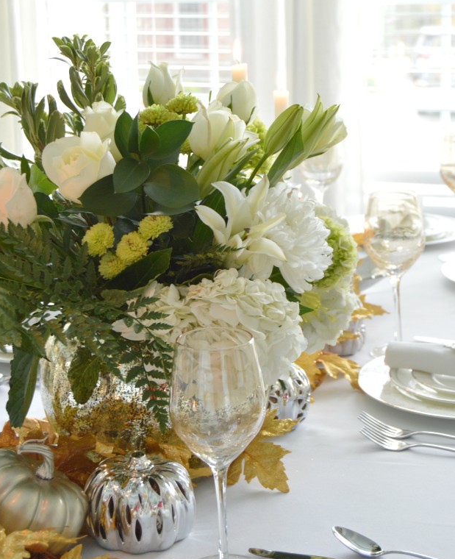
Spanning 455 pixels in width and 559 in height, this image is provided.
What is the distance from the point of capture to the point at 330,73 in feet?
10.2

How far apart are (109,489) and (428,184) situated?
2.82m

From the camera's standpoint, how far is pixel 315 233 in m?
0.85

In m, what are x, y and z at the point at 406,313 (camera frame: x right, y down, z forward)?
(0.32, 0.06, 1.49)

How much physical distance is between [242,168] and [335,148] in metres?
1.05

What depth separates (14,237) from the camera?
77 cm

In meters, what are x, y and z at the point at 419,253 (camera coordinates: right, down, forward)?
(0.30, -0.04, 1.31)

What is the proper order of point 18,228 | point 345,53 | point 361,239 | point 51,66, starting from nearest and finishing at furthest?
point 18,228
point 361,239
point 345,53
point 51,66

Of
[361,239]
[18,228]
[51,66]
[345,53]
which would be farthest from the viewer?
[51,66]

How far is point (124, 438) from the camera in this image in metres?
0.89

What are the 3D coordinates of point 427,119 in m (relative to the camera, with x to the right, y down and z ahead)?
(0.79, -0.63, 3.34)

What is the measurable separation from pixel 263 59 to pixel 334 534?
8.61 ft

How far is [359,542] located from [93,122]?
1.56ft

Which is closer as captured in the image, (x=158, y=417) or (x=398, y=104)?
(x=158, y=417)

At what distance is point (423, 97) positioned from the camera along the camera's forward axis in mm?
3306

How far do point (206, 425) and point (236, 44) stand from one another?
88cm

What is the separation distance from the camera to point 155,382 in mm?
844

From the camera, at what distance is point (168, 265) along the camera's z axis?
32.7 inches

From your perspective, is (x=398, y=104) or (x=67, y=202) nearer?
(x=67, y=202)

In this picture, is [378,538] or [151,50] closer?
[378,538]

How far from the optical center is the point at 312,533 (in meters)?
0.84

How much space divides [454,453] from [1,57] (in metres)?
3.02

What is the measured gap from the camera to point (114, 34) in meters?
3.64
